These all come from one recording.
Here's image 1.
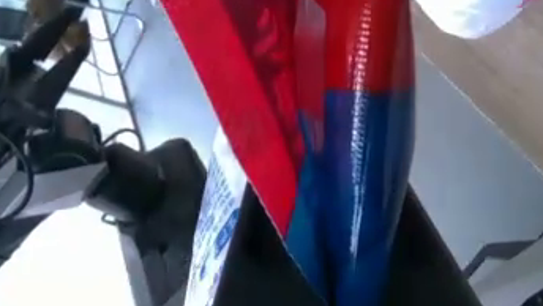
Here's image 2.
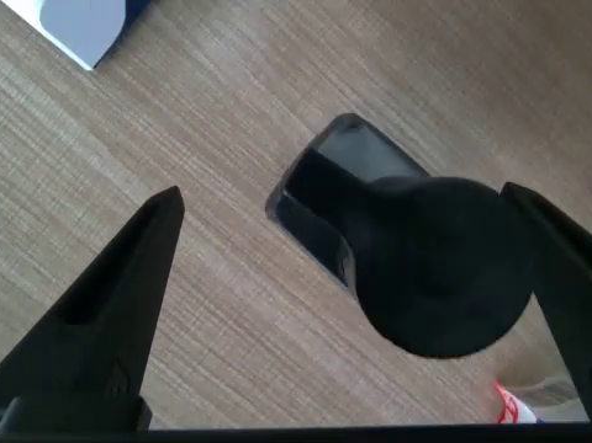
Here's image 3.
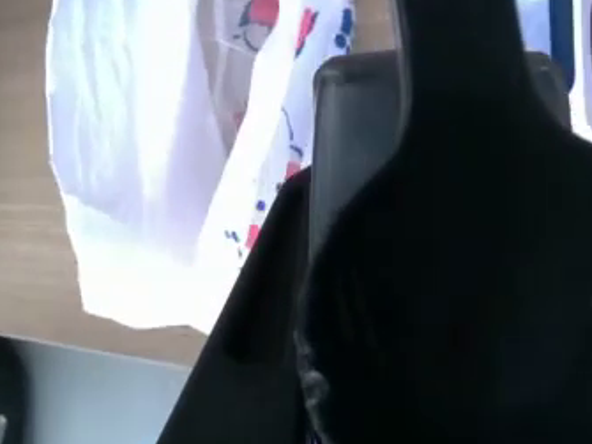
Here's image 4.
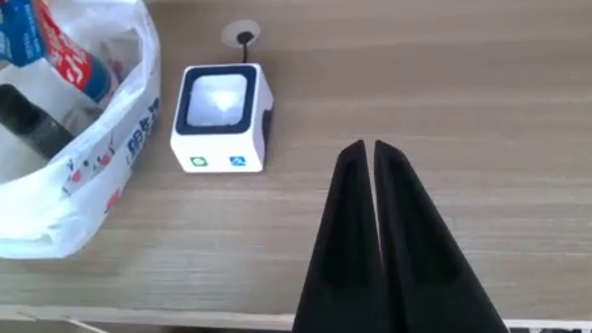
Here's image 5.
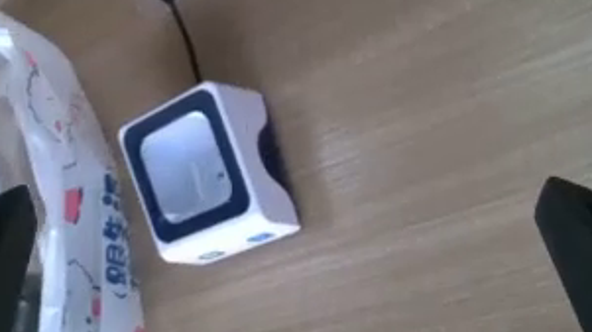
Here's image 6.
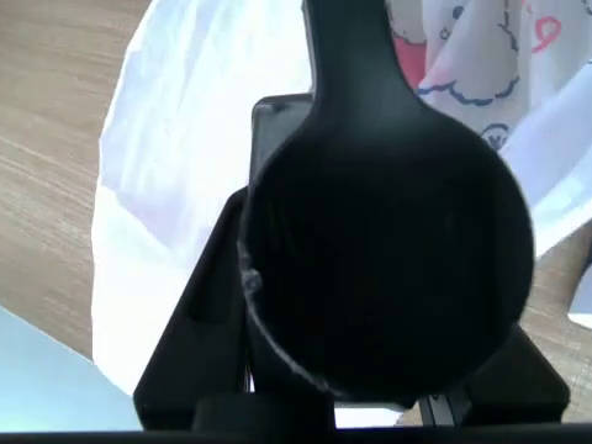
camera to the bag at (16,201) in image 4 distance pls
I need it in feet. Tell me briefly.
Around 1.4 feet.

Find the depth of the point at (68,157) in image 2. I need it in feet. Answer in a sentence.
I'd estimate 0.6 feet.

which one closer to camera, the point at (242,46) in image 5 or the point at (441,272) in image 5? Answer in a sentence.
The nearer one is the point at (441,272) in image 5.

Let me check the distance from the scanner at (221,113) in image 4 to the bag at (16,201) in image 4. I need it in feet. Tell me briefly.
approx 0.7 feet

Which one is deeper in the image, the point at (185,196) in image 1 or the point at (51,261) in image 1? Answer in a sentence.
The point at (51,261) in image 1 is further.

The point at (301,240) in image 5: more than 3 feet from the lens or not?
No

